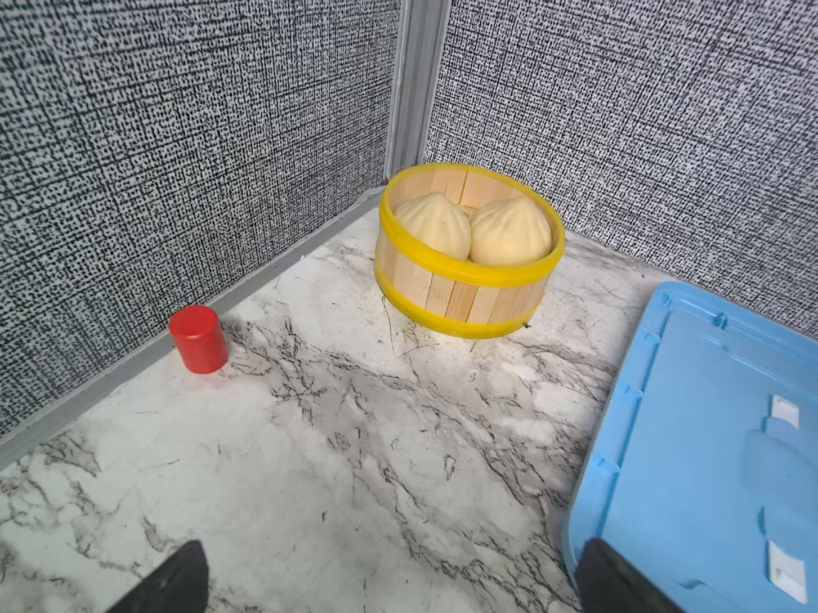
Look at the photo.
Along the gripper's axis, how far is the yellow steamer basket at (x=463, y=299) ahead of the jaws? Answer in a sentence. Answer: Only counting the approach direction, the yellow steamer basket is forward of the fingertip plane by 22 cm.
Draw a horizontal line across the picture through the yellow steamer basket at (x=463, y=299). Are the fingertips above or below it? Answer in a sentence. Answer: In the picture, the fingertips are below the yellow steamer basket at (x=463, y=299).
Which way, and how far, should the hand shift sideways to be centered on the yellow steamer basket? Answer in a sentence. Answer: The lateral move that lines the hand up with the yellow steamer basket is 6 cm right.
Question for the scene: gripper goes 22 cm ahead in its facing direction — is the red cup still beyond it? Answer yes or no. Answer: no
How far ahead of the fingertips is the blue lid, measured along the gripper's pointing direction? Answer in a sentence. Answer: The approach-axis offset between the TCP and the blue lid is 13 cm.
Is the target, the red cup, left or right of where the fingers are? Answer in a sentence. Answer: Measured against the claw, the red cup lies left.
